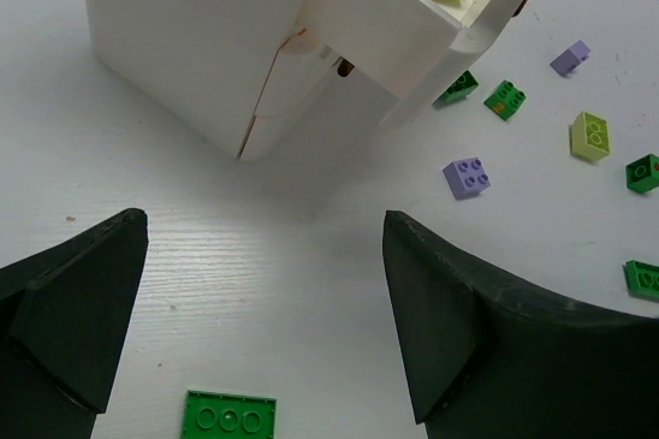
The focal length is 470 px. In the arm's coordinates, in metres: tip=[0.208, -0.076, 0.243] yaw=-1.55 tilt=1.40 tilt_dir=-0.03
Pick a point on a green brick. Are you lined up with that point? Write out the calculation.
Green brick: at (218, 420)
Where the gripper would land if lowered straight down: (184, 337)
Error right in the image ≈ 0.028 m
Error up in the image ≈ -0.055 m
Image right, in the arm's axes = (cos(yaw), sin(yaw)) = (cos(-1.55), sin(-1.55)) = (0.021, -1.000)
Image up, in the arm's axes = (-sin(yaw), cos(yaw)) = (1.000, 0.021)
Move = error right · image right + error up · image up = 0.028 · (0.021, -1.000) + (-0.055) · (1.000, 0.021) = (-0.054, -0.029) m
Target = tip + move = (0.208, -0.076) + (-0.054, -0.029) = (0.154, -0.105) m
Length of the move = √((-0.054)² + (-0.029)²) = 0.061 m
Lined up (within 0.02 m)? 0.061 ≥ 0.02, so no
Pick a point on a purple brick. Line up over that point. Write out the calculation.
Purple brick: at (465, 174)
Where the gripper would land if lowered straight down: (184, 337)
Error right in the image ≈ 0.251 m
Error up in the image ≈ 0.158 m
Image right, in the arm's axes = (cos(yaw), sin(yaw)) = (cos(-1.55), sin(-1.55)) = (0.021, -1.000)
Image up, in the arm's axes = (-sin(yaw), cos(yaw)) = (1.000, 0.021)
Move = error right · image right + error up · image up = 0.251 · (0.021, -1.000) + 0.158 · (1.000, 0.021) = (0.163, -0.248) m
Target = tip + move = (0.208, -0.076) + (0.163, -0.248) = (0.371, -0.324) m
Length of the move = √(0.163² + (-0.248)²) = 0.297 m
Lined up to begin with (within 0.02 m)? 0.297 ≥ 0.02, so no
